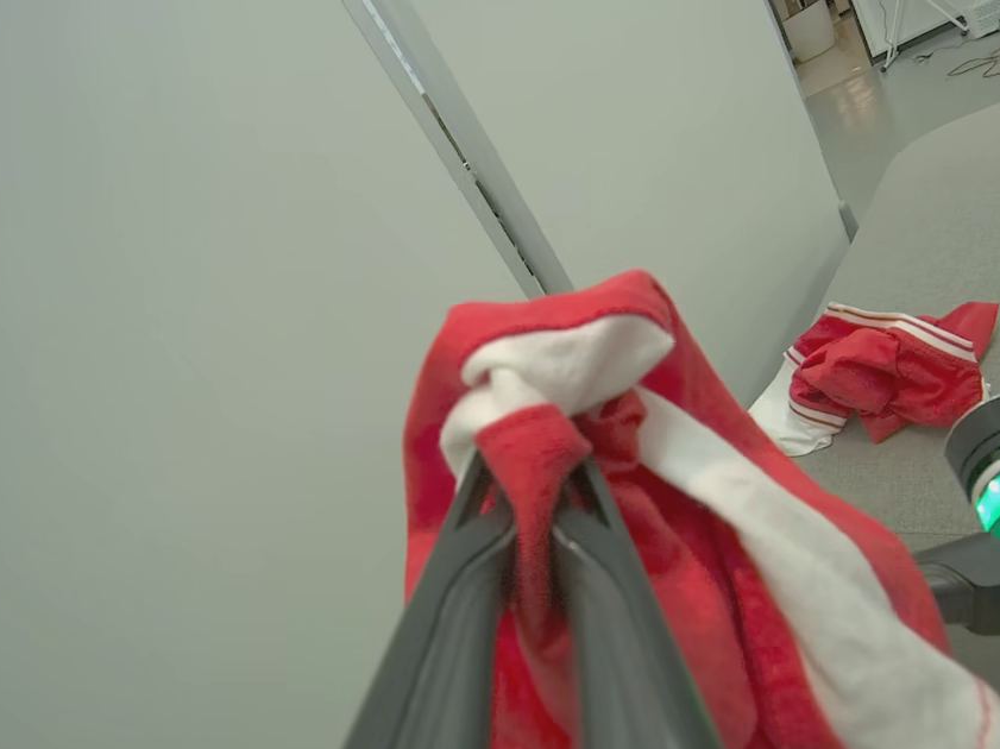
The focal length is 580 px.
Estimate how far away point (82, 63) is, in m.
0.45
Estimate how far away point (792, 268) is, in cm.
121.4
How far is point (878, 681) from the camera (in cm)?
9.5
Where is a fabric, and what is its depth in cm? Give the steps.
Position in the image: (881, 366)
Edge pixels: (874, 312), (875, 442)
Apparent size = √((875 − 874)² + (442 − 312)²) = 130 px
True size ≈ 12.1 cm
Distance from the camera = focal length × true size ÷ apparent size = 580 × 12.1 ÷ 130 = 54.0 cm
